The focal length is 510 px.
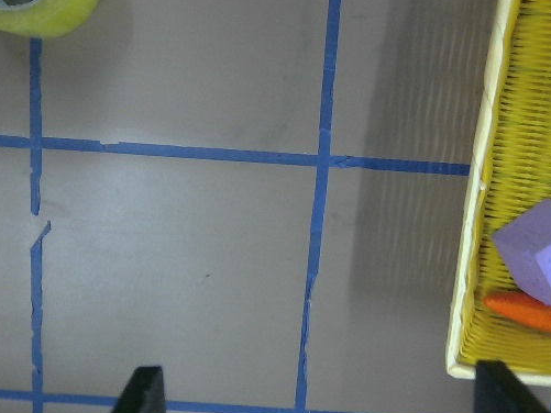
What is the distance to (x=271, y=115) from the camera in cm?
42.4

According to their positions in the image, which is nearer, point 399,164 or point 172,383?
point 399,164

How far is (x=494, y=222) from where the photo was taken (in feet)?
1.407

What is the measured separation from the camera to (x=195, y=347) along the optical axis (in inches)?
18.38

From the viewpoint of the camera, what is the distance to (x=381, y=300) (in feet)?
1.496

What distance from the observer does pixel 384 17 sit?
408mm

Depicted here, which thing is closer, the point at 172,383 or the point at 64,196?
the point at 64,196

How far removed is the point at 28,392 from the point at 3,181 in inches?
7.80

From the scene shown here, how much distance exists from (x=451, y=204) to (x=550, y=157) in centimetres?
8.9

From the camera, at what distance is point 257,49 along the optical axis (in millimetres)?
414

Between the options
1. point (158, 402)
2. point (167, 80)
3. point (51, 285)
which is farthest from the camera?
point (51, 285)

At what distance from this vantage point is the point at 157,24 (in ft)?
1.349

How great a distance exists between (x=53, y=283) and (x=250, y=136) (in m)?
0.220

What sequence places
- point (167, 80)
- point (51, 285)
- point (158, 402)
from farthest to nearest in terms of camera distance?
1. point (51, 285)
2. point (167, 80)
3. point (158, 402)

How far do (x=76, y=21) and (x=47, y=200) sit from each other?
153 mm

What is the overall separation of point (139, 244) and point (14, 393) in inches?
7.46

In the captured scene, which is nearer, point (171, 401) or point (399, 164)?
point (399, 164)

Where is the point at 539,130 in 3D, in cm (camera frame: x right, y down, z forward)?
(21.8, -6.3, 41.9)

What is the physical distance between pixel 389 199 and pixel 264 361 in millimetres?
186

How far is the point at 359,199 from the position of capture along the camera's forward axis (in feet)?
1.437

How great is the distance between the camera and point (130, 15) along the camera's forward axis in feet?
1.346

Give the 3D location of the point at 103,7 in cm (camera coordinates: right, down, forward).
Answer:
(-13.9, -16.2, 40.9)

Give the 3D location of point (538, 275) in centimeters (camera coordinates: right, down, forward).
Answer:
(19.6, 5.1, 38.1)
